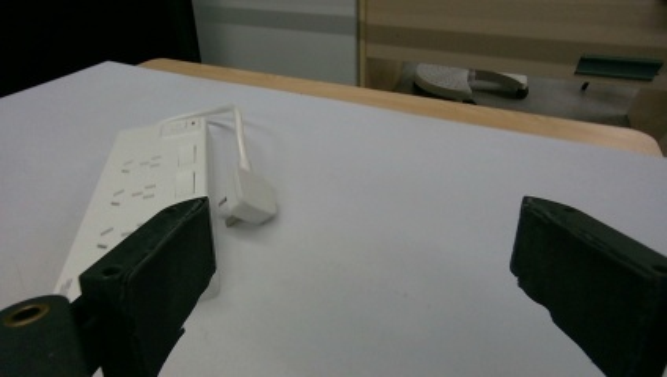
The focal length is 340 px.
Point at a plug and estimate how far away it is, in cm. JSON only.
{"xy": [249, 206], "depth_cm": 23.8}
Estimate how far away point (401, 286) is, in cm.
21.1
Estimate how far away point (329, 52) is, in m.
1.506
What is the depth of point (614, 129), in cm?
37.7
